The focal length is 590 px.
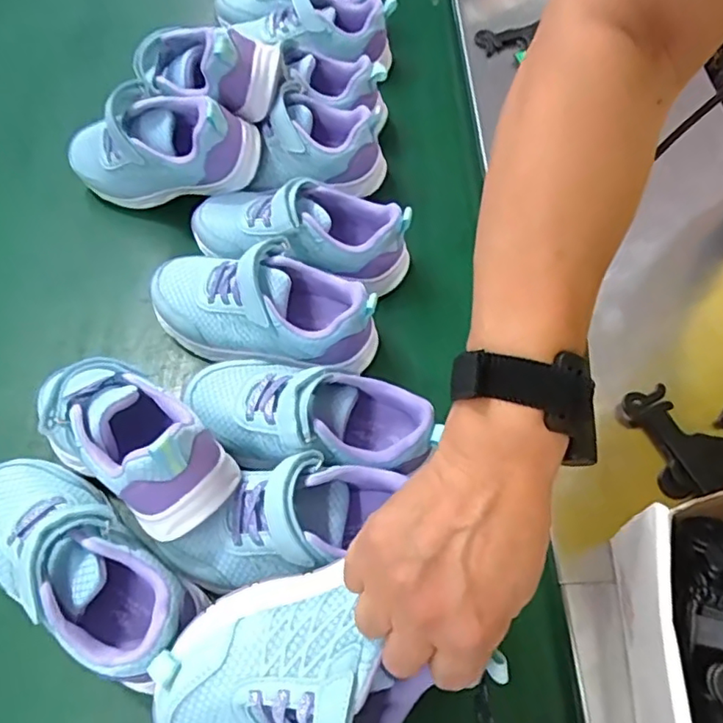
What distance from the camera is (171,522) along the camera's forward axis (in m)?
0.341

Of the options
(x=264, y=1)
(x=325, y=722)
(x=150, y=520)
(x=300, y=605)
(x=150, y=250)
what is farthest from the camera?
(x=264, y=1)

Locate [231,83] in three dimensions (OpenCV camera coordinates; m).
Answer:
(-0.104, -0.224, 0.472)

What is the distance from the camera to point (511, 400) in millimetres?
255

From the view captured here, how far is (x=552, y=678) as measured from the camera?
35.7 cm

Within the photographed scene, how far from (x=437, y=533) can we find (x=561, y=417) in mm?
74

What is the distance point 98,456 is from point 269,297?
0.150 m

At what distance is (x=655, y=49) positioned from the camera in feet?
0.786

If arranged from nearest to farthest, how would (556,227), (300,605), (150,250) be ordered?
(556,227), (300,605), (150,250)

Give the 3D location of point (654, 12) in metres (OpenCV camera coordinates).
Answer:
(0.118, -0.140, 0.230)

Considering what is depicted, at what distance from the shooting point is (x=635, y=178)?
0.264 m

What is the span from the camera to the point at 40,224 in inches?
21.52

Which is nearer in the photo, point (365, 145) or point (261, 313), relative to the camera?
point (261, 313)

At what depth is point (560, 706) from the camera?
349 mm

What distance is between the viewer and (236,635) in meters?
0.306

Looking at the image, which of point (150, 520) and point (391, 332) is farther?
point (391, 332)

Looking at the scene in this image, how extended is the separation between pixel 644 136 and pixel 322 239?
0.801 feet

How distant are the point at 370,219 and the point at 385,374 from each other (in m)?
0.129

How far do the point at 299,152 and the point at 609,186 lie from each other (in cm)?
30.9

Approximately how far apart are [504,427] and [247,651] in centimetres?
17.4

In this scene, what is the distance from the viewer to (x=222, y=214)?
484 millimetres

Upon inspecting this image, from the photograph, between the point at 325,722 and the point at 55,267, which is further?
the point at 55,267

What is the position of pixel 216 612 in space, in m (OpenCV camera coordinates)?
(-0.077, 0.133, 0.317)
